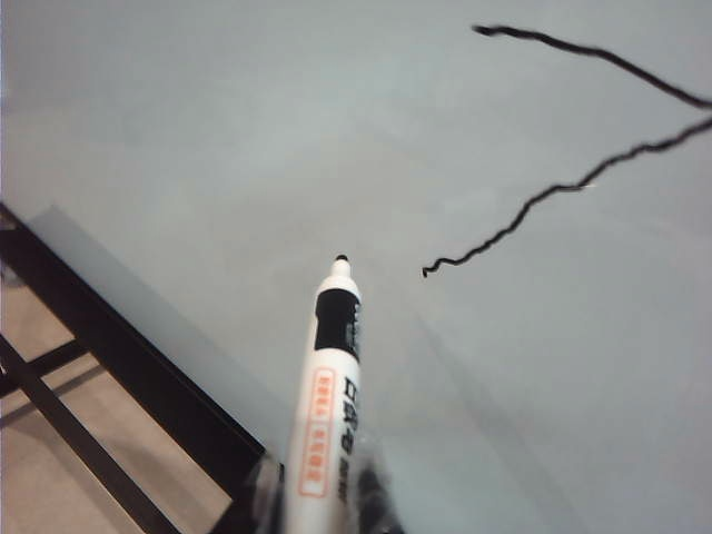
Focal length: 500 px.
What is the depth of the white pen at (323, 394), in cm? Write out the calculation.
Physical span ≈ 1.3 cm
Edge pixels: (299, 392), (358, 399)
Span in the image = √((358 - 299)² + (399 - 392)²) = 59 px
Depth = focal length · physical span / span in the image = 500 · 1.3 / 59 = 11.0 cm
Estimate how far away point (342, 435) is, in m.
0.10
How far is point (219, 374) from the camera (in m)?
0.35
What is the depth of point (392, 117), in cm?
18.5
